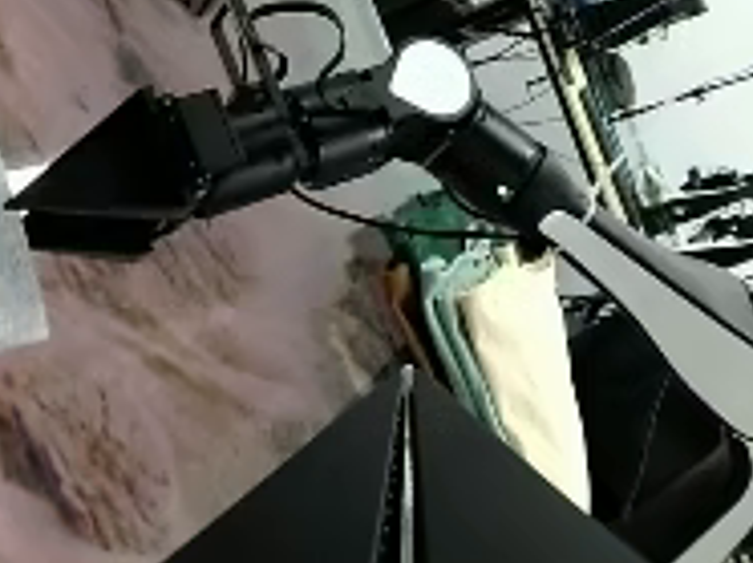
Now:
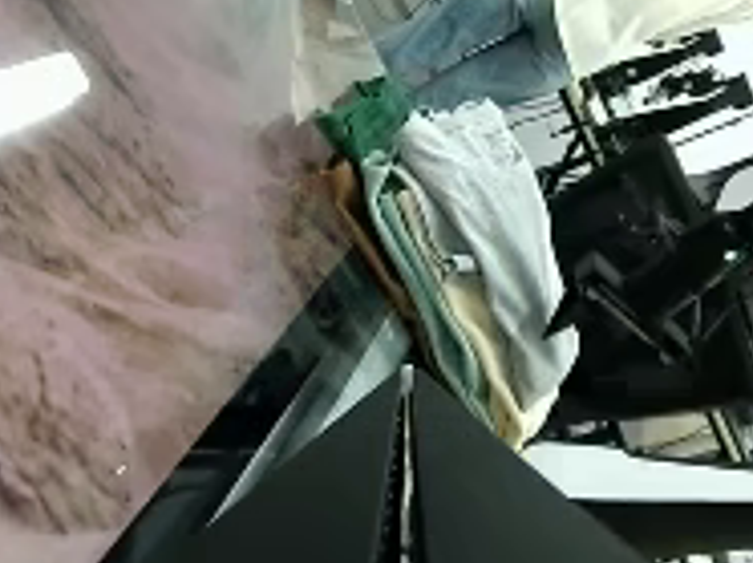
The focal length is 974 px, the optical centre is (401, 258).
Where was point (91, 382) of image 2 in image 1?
[145, 423]
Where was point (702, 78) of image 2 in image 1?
[747, 224]
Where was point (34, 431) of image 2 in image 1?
[93, 456]
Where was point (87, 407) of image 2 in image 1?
[140, 443]
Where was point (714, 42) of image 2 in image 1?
out of view
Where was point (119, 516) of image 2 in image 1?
[157, 545]
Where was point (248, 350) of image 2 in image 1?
[287, 418]
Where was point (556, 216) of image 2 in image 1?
[592, 340]
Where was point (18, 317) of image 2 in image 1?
[91, 356]
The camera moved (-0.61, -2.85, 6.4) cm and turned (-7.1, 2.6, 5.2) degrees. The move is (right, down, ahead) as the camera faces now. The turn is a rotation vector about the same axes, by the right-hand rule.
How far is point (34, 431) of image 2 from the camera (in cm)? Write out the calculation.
In image 1: (93, 456)
Lens distortion: small
Corrected for the turn = (93, 456) rotated by (7.1, -2.6, -5.2) degrees = (64, 364)
Disparity in y = 364 - 431 = -67 px
Pixels from centre = 364 - 258 = 106 px
Depth = (focal length * move down - pixels from centre * move ahead) / disparity = (974 * (-2.85) - 106 * 6.4) / (-67) = (-2775.9 - 678.4) / (-67) = -3454.3 / (-67) = 51.6 cm
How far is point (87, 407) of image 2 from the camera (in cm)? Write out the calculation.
In image 1: (140, 443)
Lens distortion: small
Corrected for the turn = (140, 443) rotated by (7.1, -2.6, -5.2) degrees = (109, 347)
Disparity in y = 347 - 407 = -60 px
Pixels from centre = 347 - 258 = 89 px
Depth = (focal length * move down - pixels from centre * move ahead) / disparity = (974 * (-2.85) - 89 * 6.4) / (-60) = (-2775.9 - 569.6) / (-60) = -3345.5 / (-60) = 55.8 cm
